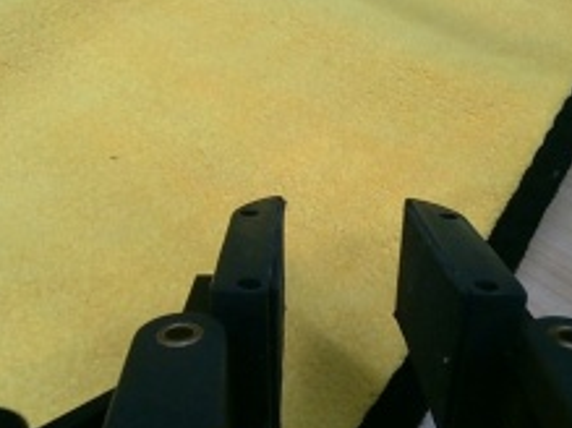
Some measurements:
Q: What depth does the camera see the point at 419,230 at?
A: about 0.09 m
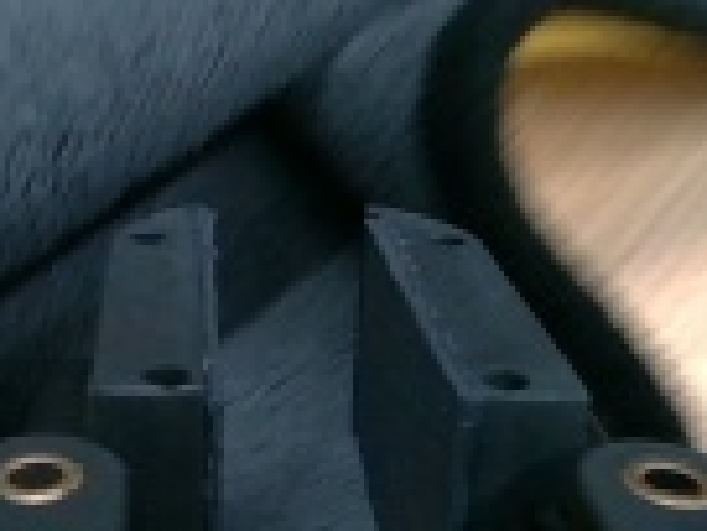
Q: What depth does the camera see the point at 657,242 at?
A: about 0.18 m
